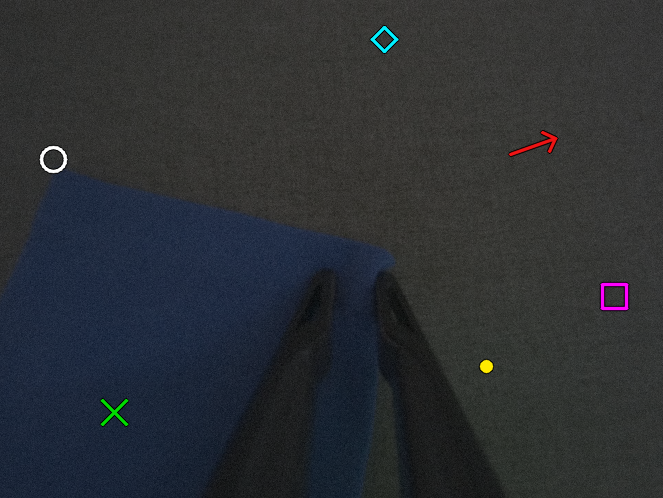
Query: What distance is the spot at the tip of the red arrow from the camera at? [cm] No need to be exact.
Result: 11
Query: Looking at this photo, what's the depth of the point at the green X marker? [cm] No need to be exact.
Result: 9
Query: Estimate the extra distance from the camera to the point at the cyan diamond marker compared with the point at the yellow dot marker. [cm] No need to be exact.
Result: 2
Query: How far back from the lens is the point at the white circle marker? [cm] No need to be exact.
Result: 11
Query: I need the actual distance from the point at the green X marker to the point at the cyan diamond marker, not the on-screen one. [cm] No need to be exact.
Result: 14
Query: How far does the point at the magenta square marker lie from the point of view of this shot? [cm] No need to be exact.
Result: 10
